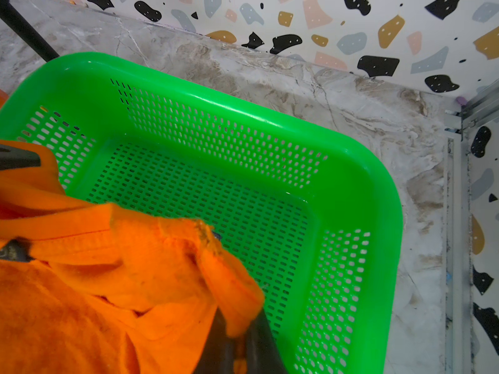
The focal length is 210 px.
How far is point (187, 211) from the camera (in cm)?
27.1
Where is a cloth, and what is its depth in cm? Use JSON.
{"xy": [44, 304], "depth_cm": 14.1}
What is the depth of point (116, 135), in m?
0.29
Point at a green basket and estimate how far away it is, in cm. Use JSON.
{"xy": [161, 146], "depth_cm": 29.4}
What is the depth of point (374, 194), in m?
0.18
